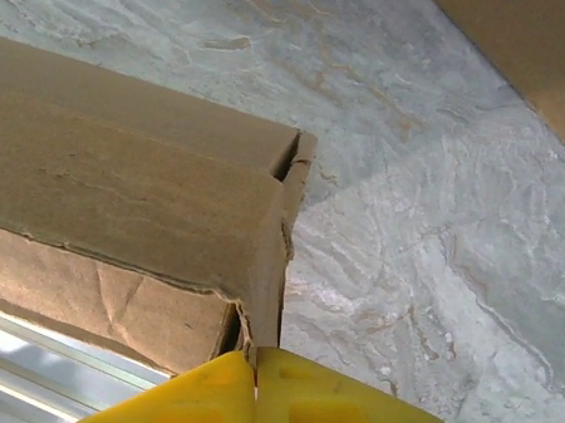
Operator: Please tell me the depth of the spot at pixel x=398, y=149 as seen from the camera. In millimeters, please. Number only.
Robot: 265
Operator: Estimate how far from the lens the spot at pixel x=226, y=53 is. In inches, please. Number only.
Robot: 10.3
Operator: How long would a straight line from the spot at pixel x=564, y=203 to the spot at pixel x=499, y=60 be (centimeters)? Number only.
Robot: 8.3
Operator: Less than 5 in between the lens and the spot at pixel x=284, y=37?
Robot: nope
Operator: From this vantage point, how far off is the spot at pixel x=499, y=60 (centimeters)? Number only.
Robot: 24.9
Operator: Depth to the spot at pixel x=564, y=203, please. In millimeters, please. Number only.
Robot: 264
